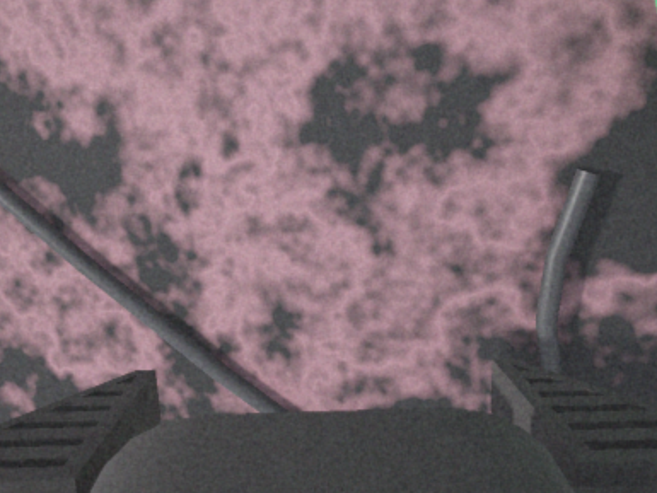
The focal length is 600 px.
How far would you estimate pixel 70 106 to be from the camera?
189mm

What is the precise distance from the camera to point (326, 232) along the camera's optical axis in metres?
0.18

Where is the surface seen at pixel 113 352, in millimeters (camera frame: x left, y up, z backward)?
(77, -38, -213)

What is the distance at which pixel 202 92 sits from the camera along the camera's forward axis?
178mm

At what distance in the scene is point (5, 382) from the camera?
228 mm

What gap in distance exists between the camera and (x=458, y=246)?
17.6 cm

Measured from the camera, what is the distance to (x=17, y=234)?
0.21 metres

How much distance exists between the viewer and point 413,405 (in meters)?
0.19

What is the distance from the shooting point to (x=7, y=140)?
198 millimetres

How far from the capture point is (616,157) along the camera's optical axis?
16.0cm
